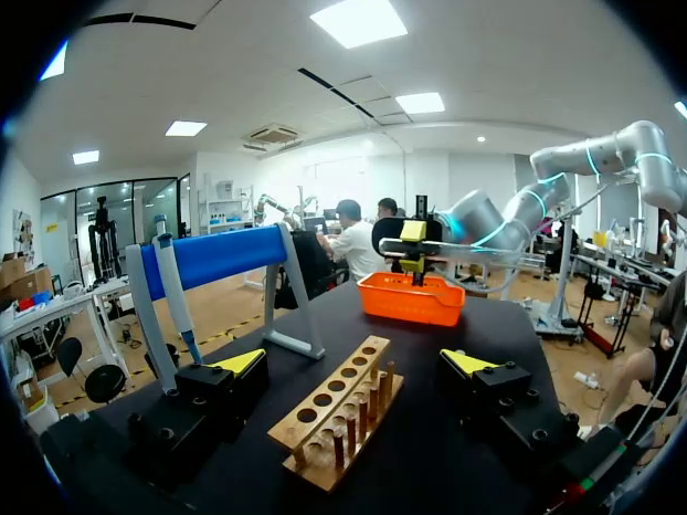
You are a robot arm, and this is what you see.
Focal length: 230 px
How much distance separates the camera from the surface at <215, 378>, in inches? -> 2.4 in or so.
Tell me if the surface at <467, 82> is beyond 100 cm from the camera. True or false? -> True.
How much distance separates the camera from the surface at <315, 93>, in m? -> The surface at <315, 93> sits about 2.448 m away.
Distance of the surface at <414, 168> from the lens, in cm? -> I'd estimate 497.2 cm.
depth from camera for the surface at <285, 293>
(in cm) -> Close to 153.3 cm.
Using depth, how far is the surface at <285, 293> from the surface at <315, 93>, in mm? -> Close to 2511 mm.
